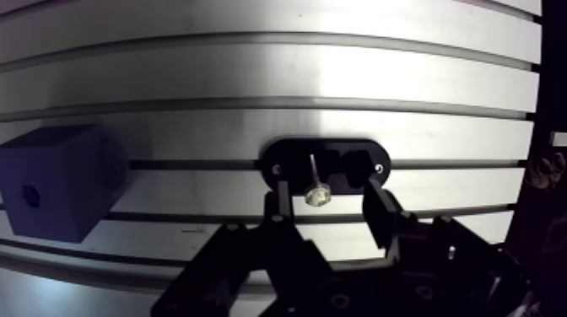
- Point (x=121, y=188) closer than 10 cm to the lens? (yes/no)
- No.
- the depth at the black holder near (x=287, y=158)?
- 24.7 cm.
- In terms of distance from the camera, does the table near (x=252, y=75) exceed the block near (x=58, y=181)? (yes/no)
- Yes.
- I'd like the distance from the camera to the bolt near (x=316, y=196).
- 21.0 cm.
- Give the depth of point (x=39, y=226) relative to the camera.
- 19.9 cm.
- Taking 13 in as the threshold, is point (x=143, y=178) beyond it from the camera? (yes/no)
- No.
